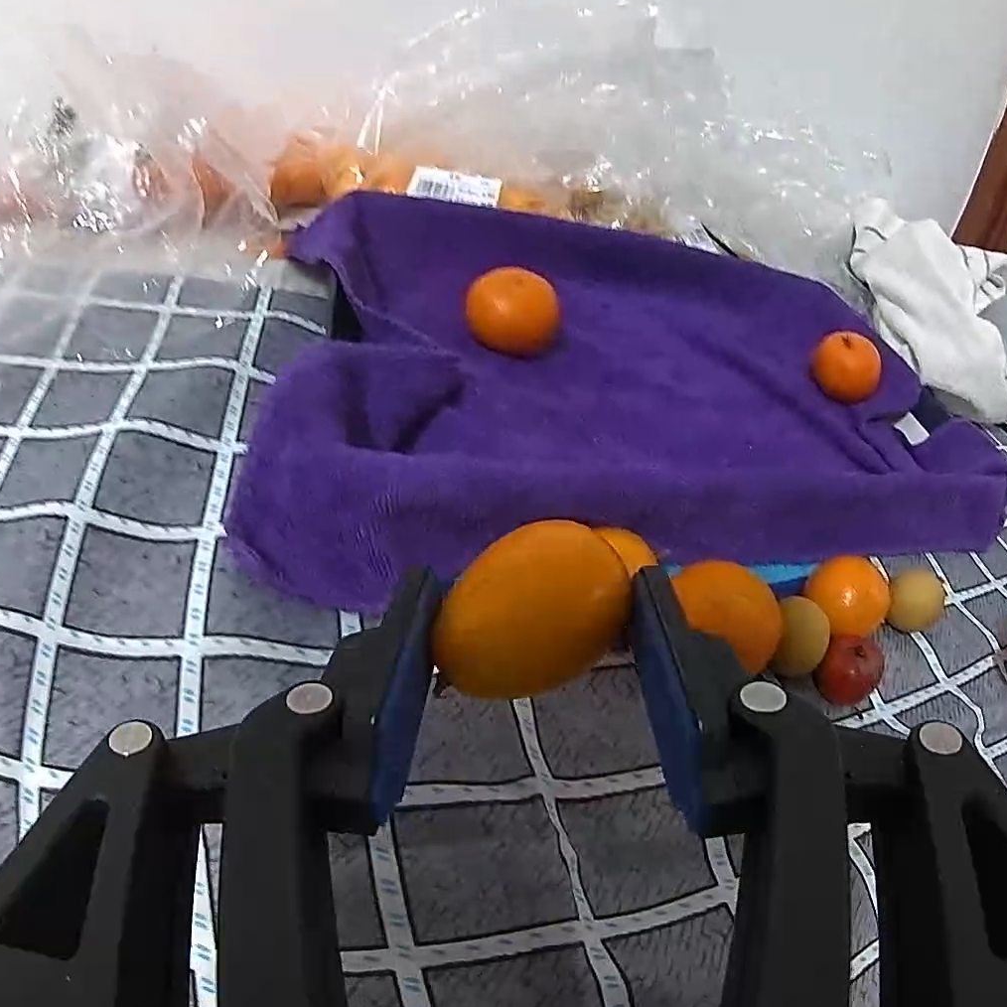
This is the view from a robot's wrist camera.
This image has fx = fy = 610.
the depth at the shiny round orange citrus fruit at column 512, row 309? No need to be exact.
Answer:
The depth is 256 mm.
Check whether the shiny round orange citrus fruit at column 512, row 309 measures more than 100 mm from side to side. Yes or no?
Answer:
no
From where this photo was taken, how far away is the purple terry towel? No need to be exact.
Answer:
It's roughly 268 mm from the lens.
